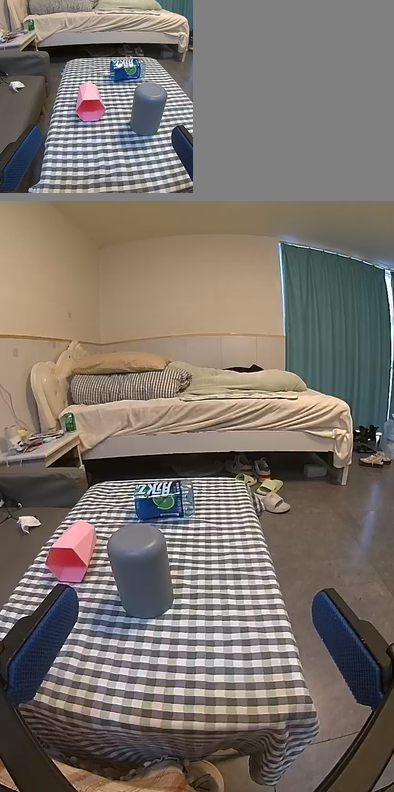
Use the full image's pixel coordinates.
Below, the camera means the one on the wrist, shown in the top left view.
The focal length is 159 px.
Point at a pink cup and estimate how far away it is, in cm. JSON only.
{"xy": [90, 102], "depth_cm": 35.4}
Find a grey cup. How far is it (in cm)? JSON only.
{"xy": [147, 109], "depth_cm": 30.2}
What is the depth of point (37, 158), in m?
0.765
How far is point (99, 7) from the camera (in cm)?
201.7
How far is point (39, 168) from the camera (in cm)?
72.3
